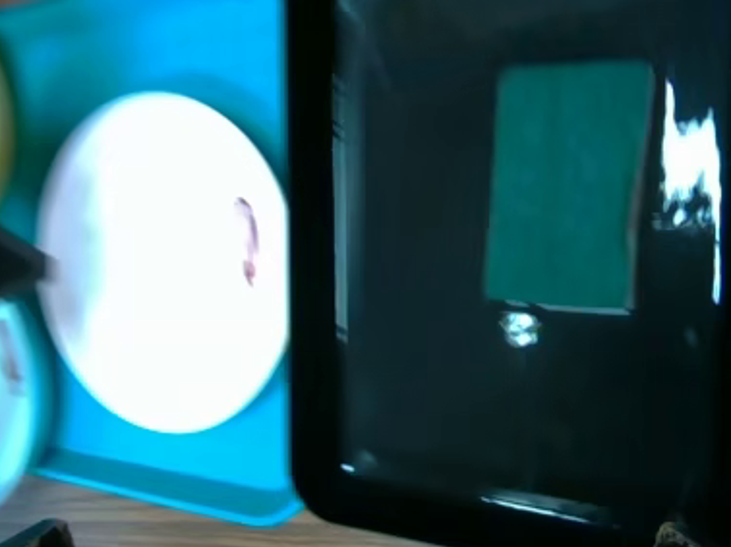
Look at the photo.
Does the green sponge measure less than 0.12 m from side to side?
Yes
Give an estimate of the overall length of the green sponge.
I'd put the green sponge at 0.091 m.
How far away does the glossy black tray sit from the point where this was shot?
Roughly 0.288 m from the viewpoint.
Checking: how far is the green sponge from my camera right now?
Depth: 0.234 m.
